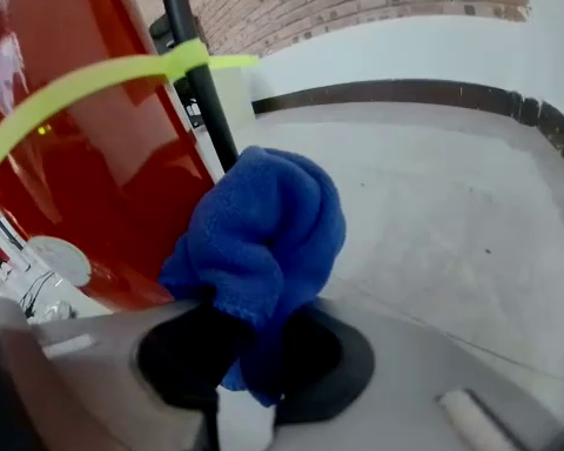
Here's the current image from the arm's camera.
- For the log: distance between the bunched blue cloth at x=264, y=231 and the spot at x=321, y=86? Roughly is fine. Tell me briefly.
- Straight line: 966 millimetres.
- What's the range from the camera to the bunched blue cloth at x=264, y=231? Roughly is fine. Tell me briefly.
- Approximately 88 millimetres.
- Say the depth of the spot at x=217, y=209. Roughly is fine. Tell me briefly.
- Approximately 81 millimetres.
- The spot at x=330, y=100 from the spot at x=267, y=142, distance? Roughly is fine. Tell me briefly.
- Somewhere around 487 millimetres.
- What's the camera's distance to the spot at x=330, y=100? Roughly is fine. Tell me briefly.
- It's about 745 millimetres away.
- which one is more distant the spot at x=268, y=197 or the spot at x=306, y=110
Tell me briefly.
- The more distant is the spot at x=306, y=110.
